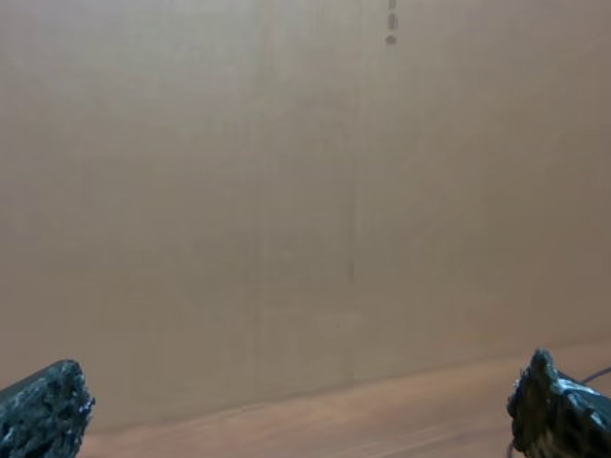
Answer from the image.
Camera-to-point (150, 136) range?
1: 22.2 inches
2: 15.5 inches
1
Camera-to-point (13, 242) range?
1: 7.7 inches
2: 15.2 inches
3: 10.8 inches
4: 21.3 inches
4
Camera-to-point (555, 63) range?
1: 56.8 inches
2: 28.2 inches
2
Camera-to-point (456, 352) range?
1: 30.3 inches
2: 13.3 inches
3: 20.1 inches
1
Camera-to-point (168, 418) range?
1: 6.3 inches
2: 12.5 inches
3: 24.9 inches
4: 49.5 inches
3
Camera-to-point (443, 249) range?
1: 48.8 inches
2: 28.5 inches
2
